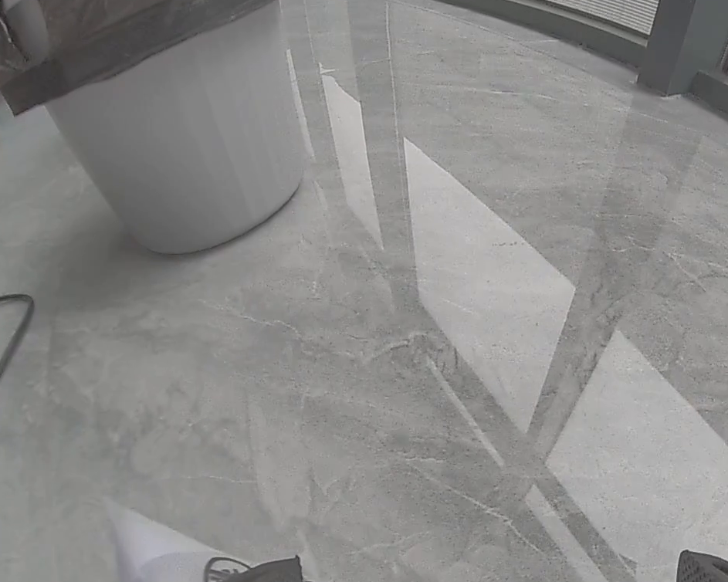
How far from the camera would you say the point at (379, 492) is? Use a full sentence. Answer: The distance between the camera and the point at (379, 492) comes out to 189mm.
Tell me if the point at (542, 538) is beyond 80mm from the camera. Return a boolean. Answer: true
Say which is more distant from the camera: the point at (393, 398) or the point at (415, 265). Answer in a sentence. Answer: Between the point at (393, 398) and the point at (415, 265), the more distant from the lens is the point at (415, 265).
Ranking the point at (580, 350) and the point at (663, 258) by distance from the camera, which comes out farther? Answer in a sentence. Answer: In this photo, of the point at (580, 350) and the point at (663, 258), the more distant one is the point at (663, 258).
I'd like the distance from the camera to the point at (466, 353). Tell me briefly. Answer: From the lens, the point at (466, 353) is about 235mm away.
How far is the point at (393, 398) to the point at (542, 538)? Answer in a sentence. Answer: The straight-line distance between the point at (393, 398) and the point at (542, 538) is 111mm.
